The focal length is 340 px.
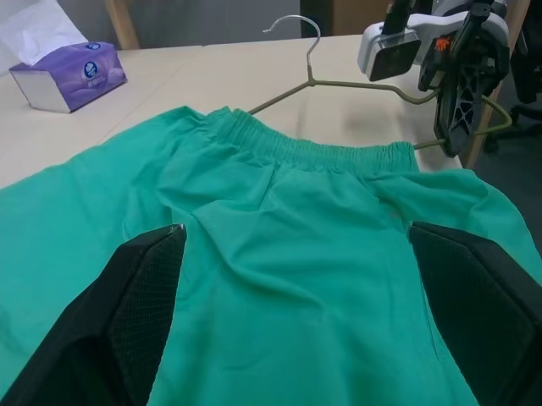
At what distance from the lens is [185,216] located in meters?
0.237

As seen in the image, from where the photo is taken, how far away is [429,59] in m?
0.279

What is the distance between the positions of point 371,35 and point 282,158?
0.421ft

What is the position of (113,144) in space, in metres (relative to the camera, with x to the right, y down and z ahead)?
(-0.160, -0.063, 0.344)

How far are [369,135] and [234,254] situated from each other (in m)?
0.196

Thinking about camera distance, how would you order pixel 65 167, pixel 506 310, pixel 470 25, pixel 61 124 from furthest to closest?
pixel 61 124, pixel 65 167, pixel 470 25, pixel 506 310

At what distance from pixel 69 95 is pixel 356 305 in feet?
1.618

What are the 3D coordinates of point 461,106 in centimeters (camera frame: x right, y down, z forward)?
(15.2, -7.8, 26.0)

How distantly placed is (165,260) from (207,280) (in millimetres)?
114

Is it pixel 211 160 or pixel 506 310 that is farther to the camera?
pixel 211 160

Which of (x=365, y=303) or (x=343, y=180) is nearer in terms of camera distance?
(x=365, y=303)

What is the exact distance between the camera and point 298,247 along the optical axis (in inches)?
8.25

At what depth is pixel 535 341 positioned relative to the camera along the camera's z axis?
2.22 inches

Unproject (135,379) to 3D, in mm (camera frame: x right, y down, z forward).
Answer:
(-27, 35, 67)

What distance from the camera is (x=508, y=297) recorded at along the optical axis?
0.202 ft

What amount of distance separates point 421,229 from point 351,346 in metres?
0.087

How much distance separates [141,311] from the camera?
0.071 metres

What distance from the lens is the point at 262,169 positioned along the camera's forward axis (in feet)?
0.926

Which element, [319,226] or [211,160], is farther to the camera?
[211,160]

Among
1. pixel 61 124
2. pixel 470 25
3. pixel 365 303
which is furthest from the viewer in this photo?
pixel 61 124

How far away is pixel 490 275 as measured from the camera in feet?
0.218

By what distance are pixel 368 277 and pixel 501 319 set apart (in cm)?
13.0

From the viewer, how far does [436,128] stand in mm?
275
